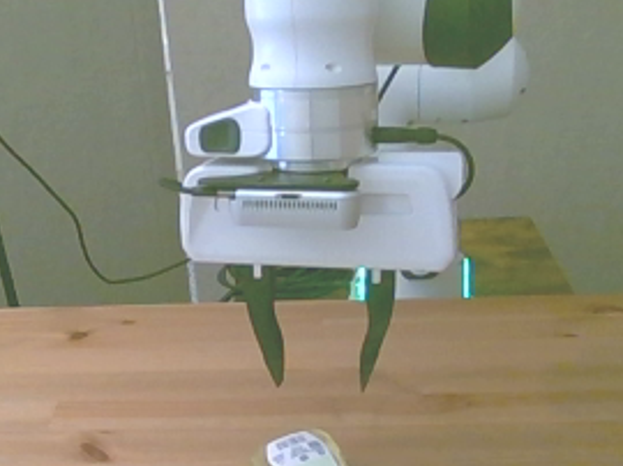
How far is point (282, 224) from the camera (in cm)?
64.6
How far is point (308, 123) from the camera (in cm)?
58.8
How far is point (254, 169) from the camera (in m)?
0.626
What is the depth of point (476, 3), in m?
0.607
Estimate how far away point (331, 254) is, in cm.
64.5
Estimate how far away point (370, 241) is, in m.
0.633
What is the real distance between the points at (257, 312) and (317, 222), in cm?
8.8
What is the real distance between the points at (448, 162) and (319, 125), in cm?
9.3
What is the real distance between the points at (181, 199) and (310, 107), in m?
0.125
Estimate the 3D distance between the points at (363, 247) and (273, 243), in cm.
6.6
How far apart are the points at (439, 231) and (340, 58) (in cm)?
13.1
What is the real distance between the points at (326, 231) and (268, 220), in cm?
4.3
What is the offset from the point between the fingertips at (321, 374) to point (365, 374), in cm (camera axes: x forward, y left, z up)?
-2.3, -3.2, 0.0
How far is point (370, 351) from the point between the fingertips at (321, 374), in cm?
5.0
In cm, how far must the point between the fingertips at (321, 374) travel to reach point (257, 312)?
7.1
